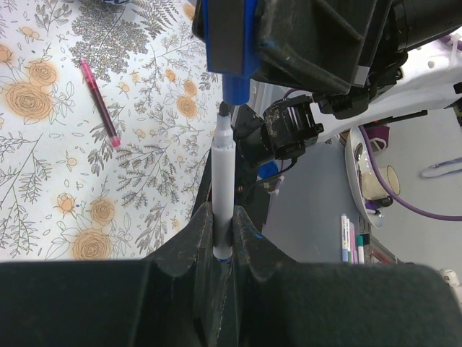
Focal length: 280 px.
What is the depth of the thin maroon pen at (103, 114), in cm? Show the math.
Physical size ~ 12.0 cm
Edge pixels: (81, 59), (117, 146)
Size in the image = sqrt((117 - 81)**2 + (146 - 59)**2) = 94 px
Depth = focal length * physical size / size in the image = 280 * 12.0 / 94 = 35.7 cm
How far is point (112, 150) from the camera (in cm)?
35.0
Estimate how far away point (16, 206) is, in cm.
26.6
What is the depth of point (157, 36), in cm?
46.1
